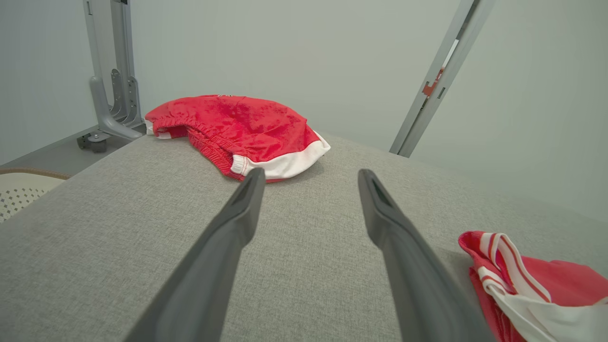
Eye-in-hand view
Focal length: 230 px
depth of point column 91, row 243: 7.4 inches
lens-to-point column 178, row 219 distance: 9.0 inches
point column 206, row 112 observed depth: 15.4 inches
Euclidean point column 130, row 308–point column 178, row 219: 3.4 inches
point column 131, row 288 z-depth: 6.7 inches
